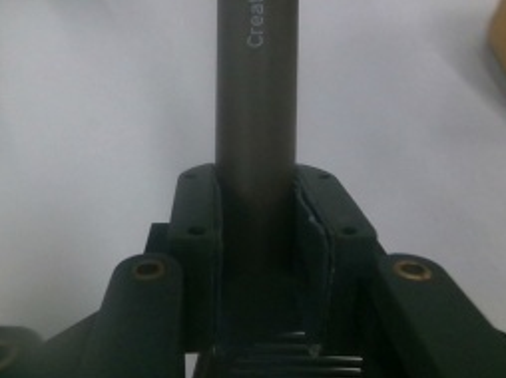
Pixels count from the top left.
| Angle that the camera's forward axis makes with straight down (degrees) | 21 degrees |
